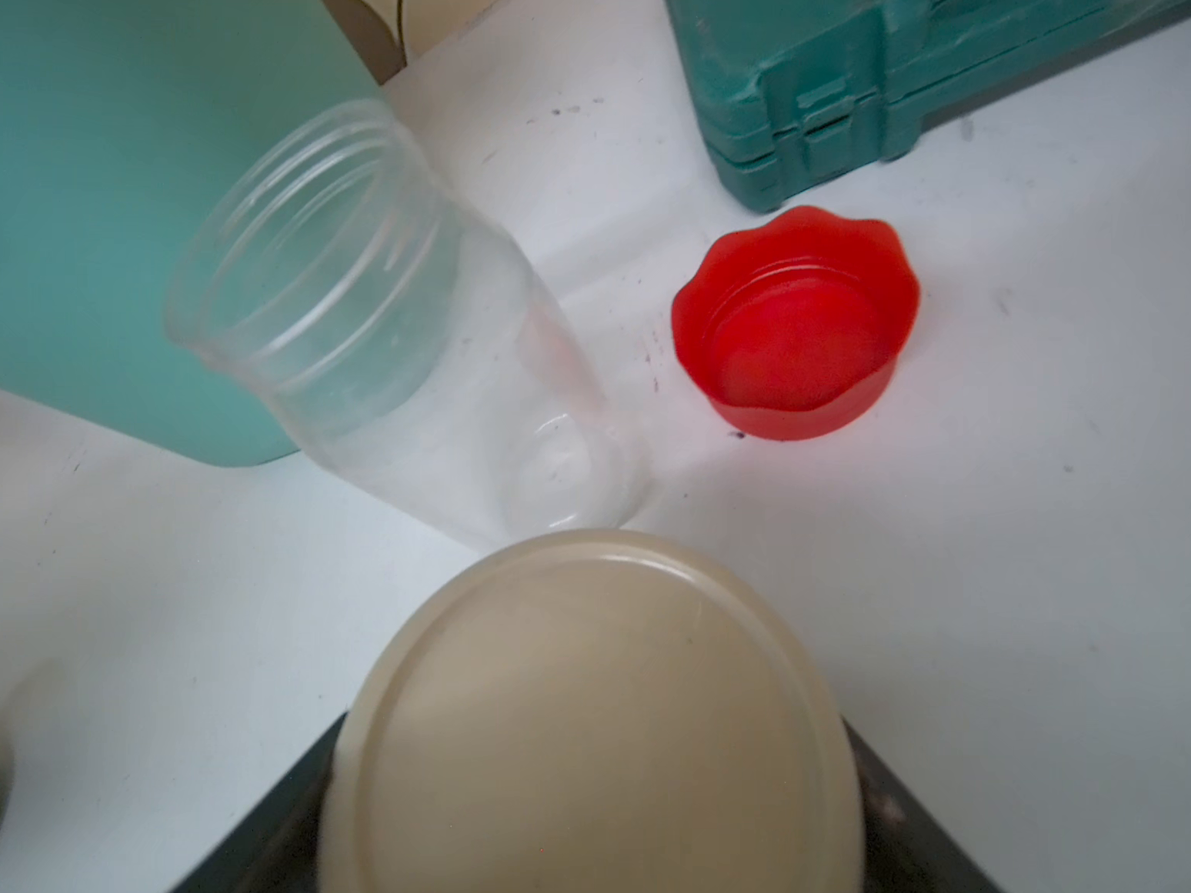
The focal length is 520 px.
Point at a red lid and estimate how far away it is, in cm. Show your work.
Pixel: (797, 304)
Endpoints: (761, 227), (840, 426)
Apparent size = sqrt((840 - 761)^2 + (426 - 227)^2) = 214 px
Actual size ≈ 7.1 cm
Distance = focal length * actual size / apparent size = 520 * 7.1 / 214 = 17.3 cm
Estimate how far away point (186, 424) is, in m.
0.255
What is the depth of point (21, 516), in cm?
45.4
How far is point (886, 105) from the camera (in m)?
0.183
